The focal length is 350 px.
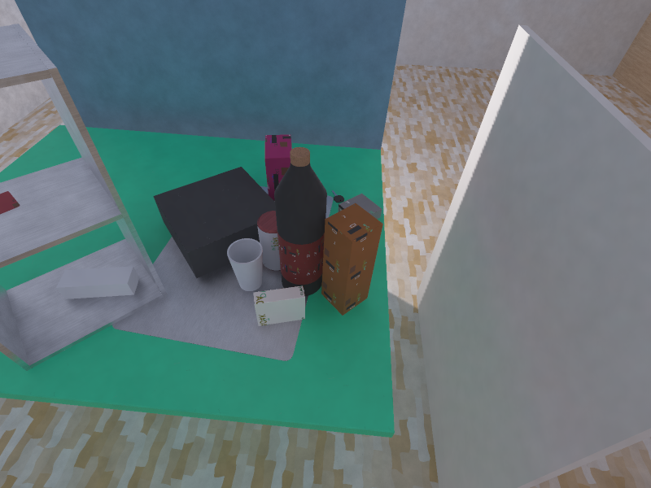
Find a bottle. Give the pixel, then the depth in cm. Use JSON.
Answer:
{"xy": [301, 224], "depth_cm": 57.8}

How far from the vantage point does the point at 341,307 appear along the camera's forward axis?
686 mm

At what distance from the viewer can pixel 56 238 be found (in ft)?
1.670

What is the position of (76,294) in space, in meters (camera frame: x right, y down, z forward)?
(-0.483, 0.097, 0.682)

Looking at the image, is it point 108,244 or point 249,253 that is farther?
point 108,244

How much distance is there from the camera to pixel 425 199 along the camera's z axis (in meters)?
2.195

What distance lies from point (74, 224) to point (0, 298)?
0.276 meters

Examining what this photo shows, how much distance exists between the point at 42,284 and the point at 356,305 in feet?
2.090

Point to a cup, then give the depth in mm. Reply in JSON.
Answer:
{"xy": [249, 270], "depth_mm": 671}

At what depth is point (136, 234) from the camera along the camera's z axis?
1.929ft

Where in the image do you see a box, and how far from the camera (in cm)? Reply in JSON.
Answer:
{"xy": [280, 305], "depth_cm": 63.8}

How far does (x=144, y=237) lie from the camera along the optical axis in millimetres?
825

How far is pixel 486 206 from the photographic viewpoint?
3.183ft

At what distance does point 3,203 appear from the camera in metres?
0.555

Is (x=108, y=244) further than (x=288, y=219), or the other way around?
(x=108, y=244)

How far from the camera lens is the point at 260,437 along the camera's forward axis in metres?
1.236

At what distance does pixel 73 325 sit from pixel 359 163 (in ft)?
2.660

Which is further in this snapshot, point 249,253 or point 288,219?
point 249,253

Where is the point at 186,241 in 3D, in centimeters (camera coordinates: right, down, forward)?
(-28.0, -0.6, 71.0)

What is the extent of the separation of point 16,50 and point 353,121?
88.6cm
